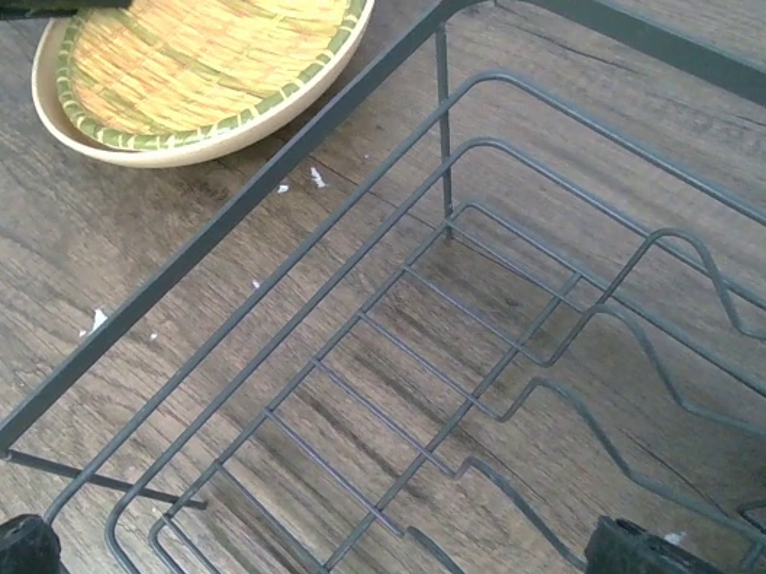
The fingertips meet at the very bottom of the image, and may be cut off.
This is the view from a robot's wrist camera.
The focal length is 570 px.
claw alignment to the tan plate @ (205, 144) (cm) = 5.7 left, then 4.5 up
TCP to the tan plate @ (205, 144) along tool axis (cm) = 21.6
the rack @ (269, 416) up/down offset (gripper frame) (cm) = 5.7 down
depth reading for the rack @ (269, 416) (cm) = 24.1
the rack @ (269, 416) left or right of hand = left
